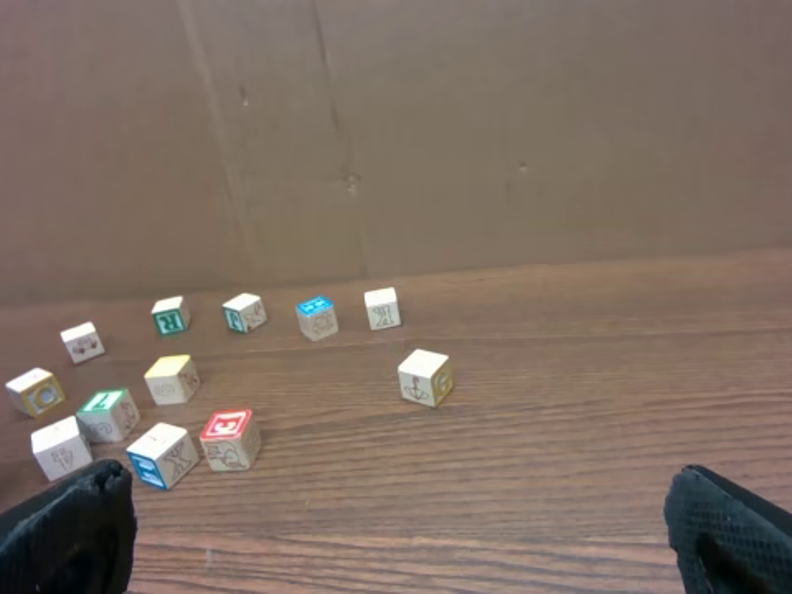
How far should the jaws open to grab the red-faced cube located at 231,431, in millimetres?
About 39 mm.
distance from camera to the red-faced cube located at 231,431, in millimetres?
About 369 mm.
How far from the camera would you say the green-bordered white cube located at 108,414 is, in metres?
About 0.418 m.
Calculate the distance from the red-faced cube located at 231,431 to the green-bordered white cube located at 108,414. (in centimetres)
About 12.4 cm.
